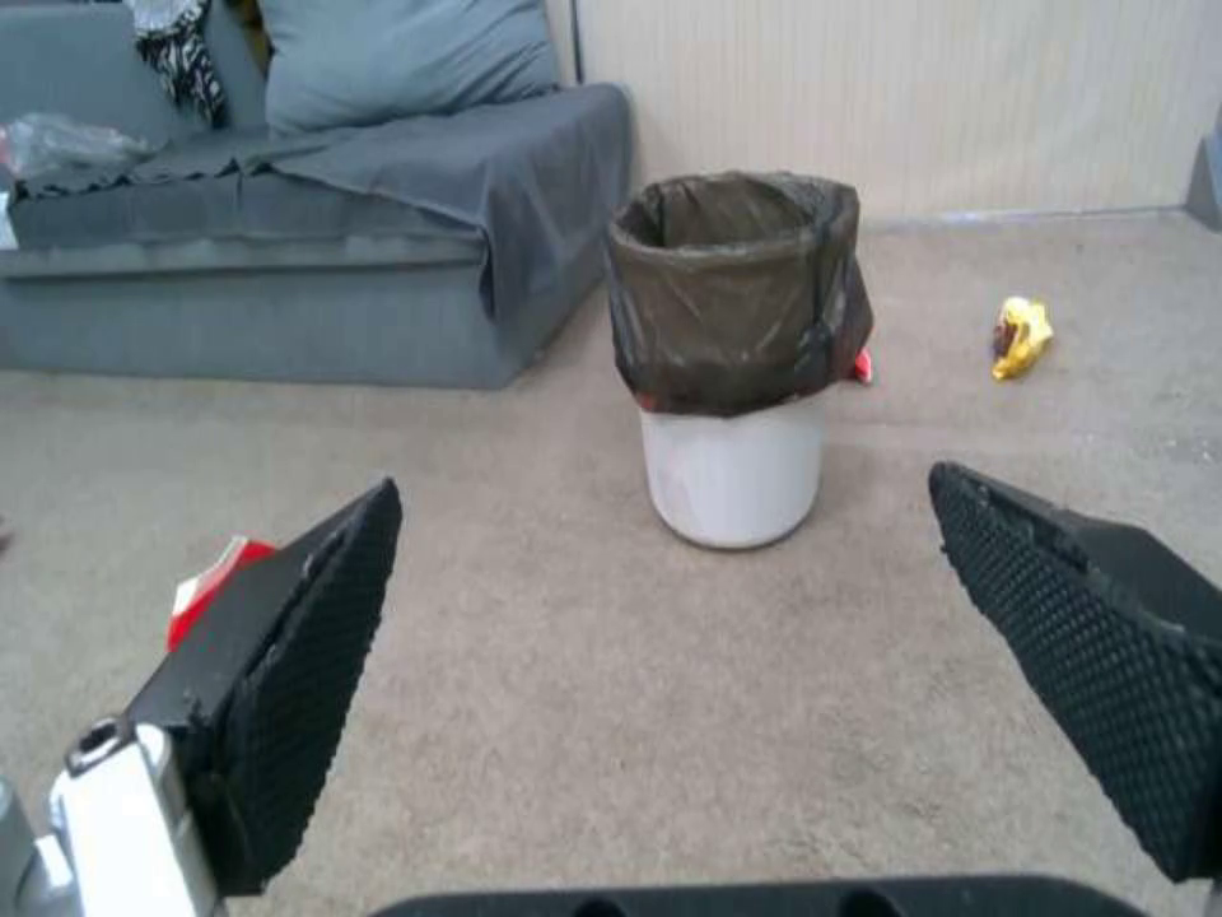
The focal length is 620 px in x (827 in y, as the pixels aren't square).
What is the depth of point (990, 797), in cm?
43.8
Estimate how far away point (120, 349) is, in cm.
130.5
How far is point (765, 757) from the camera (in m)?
0.49
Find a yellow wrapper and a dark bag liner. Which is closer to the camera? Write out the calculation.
Yellow wrapper: at (1025, 329), depth ≈ 89.9 cm
Dark bag liner: at (740, 303), depth ≈ 55.6 cm
Compare the depths: 55.6 < 89.9
Closer: dark bag liner
